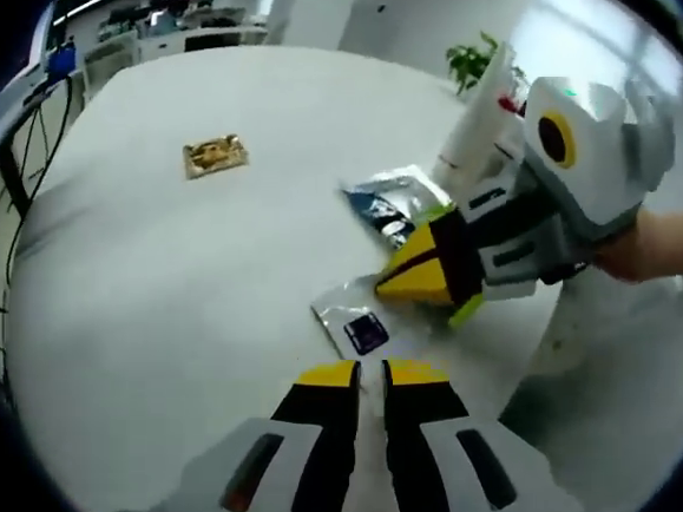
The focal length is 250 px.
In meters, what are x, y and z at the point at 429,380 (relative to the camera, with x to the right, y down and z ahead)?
(0.031, 0.046, 0.080)

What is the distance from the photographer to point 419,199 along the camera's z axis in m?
0.243

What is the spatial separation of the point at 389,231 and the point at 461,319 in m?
0.091

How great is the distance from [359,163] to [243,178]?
4.99 inches

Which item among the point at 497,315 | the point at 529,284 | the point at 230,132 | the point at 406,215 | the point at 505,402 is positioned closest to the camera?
the point at 529,284

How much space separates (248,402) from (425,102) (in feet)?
2.364

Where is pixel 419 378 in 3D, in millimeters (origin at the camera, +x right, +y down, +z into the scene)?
(28, 46, 83)

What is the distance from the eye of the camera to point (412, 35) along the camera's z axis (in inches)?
77.92

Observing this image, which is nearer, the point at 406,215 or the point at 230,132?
the point at 406,215

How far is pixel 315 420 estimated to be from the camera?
2.49 inches

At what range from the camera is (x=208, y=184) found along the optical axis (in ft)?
0.636

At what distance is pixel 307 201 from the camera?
0.209 meters

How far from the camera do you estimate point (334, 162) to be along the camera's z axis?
0.254 metres

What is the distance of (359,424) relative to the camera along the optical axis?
11.4 centimetres

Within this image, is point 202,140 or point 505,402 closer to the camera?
point 505,402

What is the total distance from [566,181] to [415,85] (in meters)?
0.864

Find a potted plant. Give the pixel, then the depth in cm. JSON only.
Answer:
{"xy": [464, 64], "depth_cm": 72.4}

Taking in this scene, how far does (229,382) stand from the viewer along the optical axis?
4.45 inches
